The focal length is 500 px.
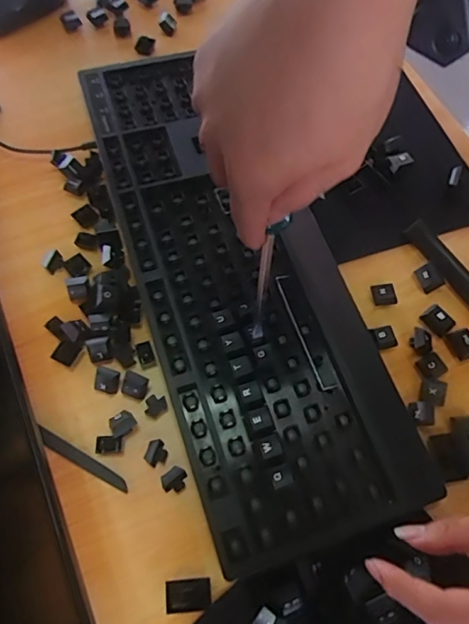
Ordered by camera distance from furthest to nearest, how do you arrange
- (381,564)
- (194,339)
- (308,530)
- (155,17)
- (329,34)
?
(155,17), (194,339), (308,530), (381,564), (329,34)

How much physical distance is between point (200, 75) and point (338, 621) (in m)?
0.31

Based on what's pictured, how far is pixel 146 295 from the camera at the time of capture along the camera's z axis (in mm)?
374

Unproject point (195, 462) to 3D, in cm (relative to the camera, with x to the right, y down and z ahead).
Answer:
(-2.5, 9.9, 33.0)

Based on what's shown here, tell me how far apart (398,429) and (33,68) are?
465 mm

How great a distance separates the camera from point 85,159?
17.24 inches

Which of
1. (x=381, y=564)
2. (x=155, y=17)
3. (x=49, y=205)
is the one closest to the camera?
(x=381, y=564)

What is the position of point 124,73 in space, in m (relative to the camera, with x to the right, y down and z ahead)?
(-0.103, -0.224, 0.469)

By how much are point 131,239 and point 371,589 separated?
292 mm

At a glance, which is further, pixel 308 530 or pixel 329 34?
pixel 308 530

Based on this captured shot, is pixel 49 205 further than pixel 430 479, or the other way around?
pixel 49 205

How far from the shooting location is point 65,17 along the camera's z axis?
502 mm

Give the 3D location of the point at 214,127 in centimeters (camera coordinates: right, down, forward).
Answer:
(-0.9, -8.0, 21.6)

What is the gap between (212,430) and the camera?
1.104 ft

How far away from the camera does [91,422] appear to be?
13.81 inches

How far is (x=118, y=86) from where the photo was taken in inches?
18.20

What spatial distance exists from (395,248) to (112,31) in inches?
14.30

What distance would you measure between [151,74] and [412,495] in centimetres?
42.2

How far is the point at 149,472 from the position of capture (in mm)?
338

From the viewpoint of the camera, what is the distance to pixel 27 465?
13.25 inches

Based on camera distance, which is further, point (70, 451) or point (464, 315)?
point (464, 315)

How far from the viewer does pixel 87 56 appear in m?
0.50

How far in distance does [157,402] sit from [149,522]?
0.257ft
